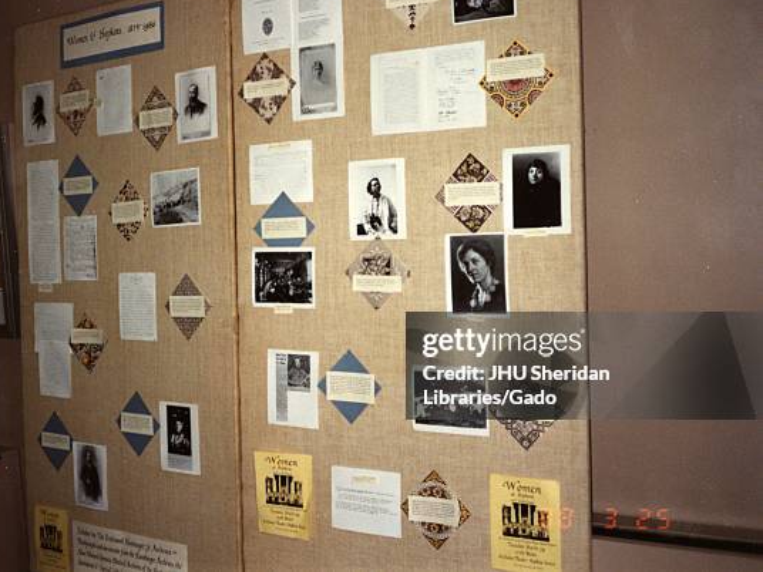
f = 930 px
Question: Out of the black and white portrait photograph at (537, 189) and the man's portrait photo at (197, 106), which is closer in? Answer in a sentence.
Answer: The black and white portrait photograph is in front.

Question: Please tell me the depth of the photocopied page at (43, 224) as seen from the camera. Tell me briefly.
Answer: Somewhere near 3.43 m.

Question: I want to know how far the exhibit title sign at (113, 34) is from the camera. Tell me briefly.
Answer: Roughly 3.32 m from the viewpoint.

Question: What's the distance from my viewpoint to the yellow flyer with black text at (283, 493)? Tell me briefly.
Answer: Estimated at 3.09 m.

Question: Work out how far the spot at (218, 84) is from the camera's viewpoint. Answer in a sentence.
Answer: It's about 3.16 m away.

Question: How far back from the lens is the spot at (261, 333)? Tell me briefly.
Answer: Around 3.11 m.

